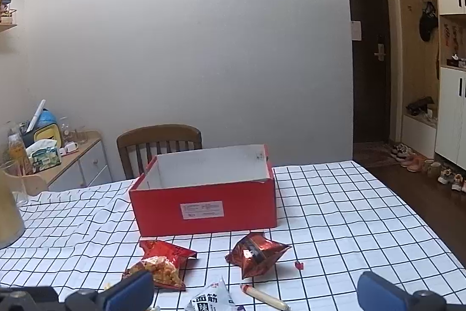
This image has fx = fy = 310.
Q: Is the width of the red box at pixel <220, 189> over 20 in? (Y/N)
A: N.
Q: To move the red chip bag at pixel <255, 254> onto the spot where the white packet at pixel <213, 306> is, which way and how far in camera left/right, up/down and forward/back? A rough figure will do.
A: 2 in to the left / 2 in down / 3 in back.
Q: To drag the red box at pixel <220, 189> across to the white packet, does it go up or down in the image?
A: Down.
